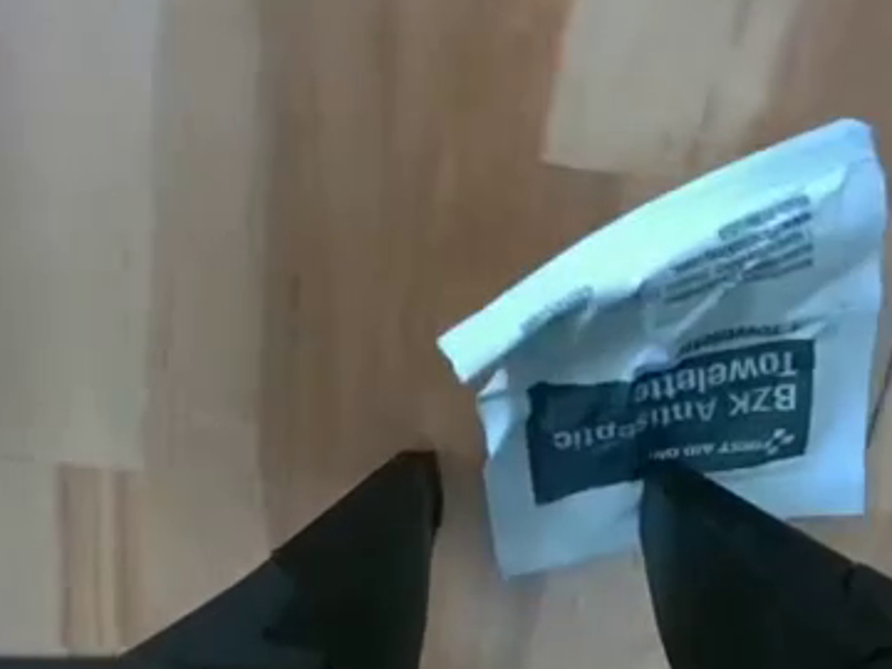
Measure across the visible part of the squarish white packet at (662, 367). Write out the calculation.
Physical span ≈ 4.5 cm
Edges: (482, 417), (879, 309)
Apparent span = √((879 - 482)² + (417 - 309)²) = 411 px
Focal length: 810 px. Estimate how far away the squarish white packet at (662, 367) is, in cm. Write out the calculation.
Depth = focal length × physical span / apparent span = 810 × 4.5 / 411 = 8.9 cm
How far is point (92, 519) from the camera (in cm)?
9.2
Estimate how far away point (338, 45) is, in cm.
7.4
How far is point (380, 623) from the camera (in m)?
0.07
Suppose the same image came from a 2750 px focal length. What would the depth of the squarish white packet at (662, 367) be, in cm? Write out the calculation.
Depth = focal length × physical span / apparent span = 2750 × 4.5 / 411 = 30.1 cm
